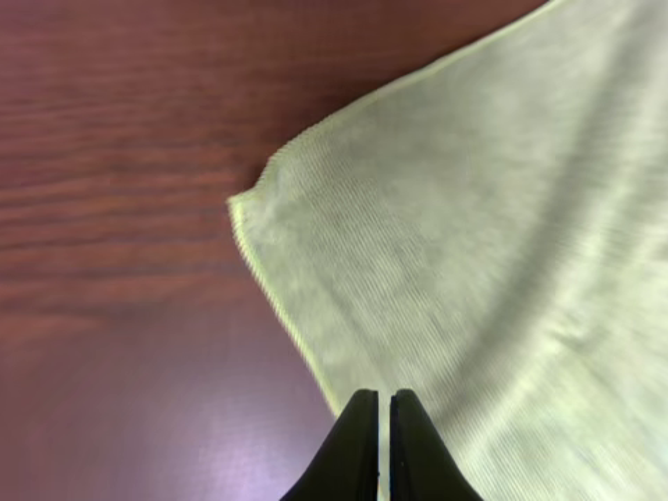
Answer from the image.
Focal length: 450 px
(1) Determine whether pixel (497, 327) is positioned at a distance of less than 13 cm from the camera. Answer yes or no.
Solution: No.
(2) Q: distance between pixel (3, 362) and pixel (80, 188)? Round it.
Solution: 9 cm.
(3) What's the camera depth reading for pixel (70, 440)? Round it.
Solution: 22 cm.
(4) What is the depth value of pixel (279, 41)? Round it.
Solution: 23 cm.
(5) Give the depth of pixel (80, 188) relative to the camera. Round it.
Solution: 23 cm.
(6) Tell me if pixel (3, 362) is nearer to the camera than 10 cm. Answer yes or no.
Solution: No.
(7) How much distance separates the camera from pixel (333, 52)? Round it.
Solution: 23 cm.
